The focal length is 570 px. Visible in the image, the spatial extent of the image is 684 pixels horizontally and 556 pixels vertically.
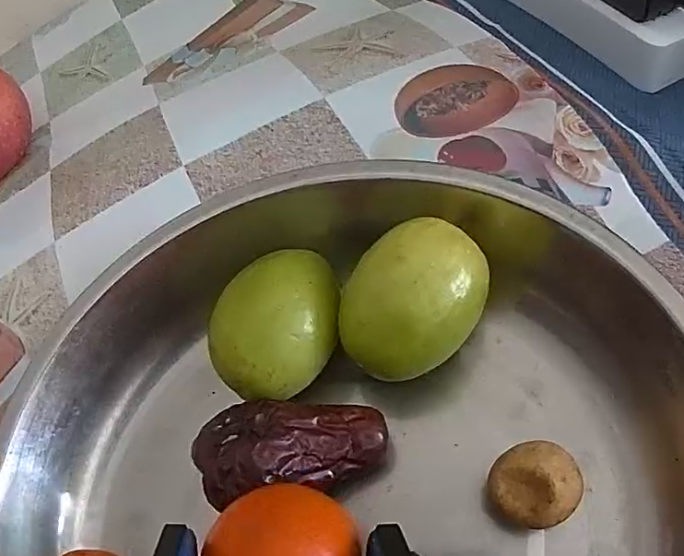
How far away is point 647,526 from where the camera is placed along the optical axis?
0.134 meters

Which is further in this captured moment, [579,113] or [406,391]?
[579,113]

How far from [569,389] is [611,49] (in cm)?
17.1

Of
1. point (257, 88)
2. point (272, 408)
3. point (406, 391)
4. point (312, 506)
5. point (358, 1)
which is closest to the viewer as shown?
point (312, 506)

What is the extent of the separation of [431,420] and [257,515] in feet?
0.259

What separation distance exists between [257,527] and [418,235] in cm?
9.3

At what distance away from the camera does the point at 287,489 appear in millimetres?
110

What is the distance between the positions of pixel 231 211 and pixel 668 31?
0.692 feet

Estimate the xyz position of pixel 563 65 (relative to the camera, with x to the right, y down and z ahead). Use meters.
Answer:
(0.107, -0.106, 0.245)

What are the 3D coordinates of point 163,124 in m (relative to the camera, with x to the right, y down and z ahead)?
(-0.081, -0.074, 0.251)

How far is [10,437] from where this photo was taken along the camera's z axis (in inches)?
6.05

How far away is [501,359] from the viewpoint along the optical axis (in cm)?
17.2

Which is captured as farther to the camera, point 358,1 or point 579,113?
point 358,1

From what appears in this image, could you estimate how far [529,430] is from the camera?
6.30 inches

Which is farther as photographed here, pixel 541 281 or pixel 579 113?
pixel 579 113

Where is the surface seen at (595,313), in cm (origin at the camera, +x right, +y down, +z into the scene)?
(7.6, 0.7, 15.8)

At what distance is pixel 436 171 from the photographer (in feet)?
0.576

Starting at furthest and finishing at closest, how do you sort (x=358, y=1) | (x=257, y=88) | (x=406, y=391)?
(x=358, y=1) → (x=257, y=88) → (x=406, y=391)

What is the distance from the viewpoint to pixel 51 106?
309mm

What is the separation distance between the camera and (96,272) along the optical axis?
21.2 cm

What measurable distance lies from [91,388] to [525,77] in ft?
0.686

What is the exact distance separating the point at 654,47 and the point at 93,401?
0.887 feet

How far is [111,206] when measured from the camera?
0.228m
